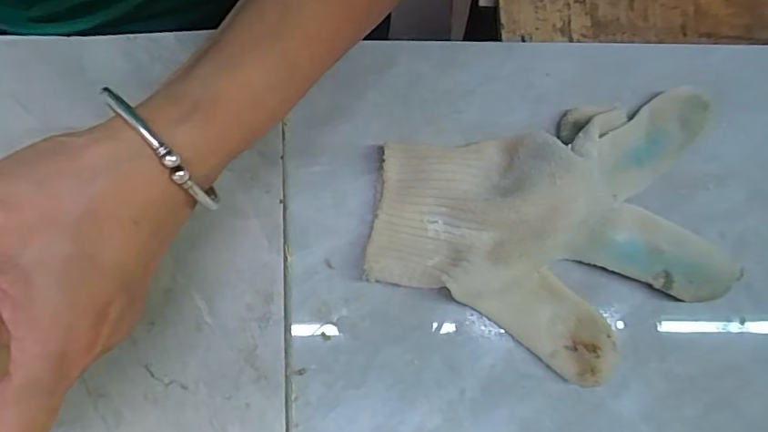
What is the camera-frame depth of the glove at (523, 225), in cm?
23.2
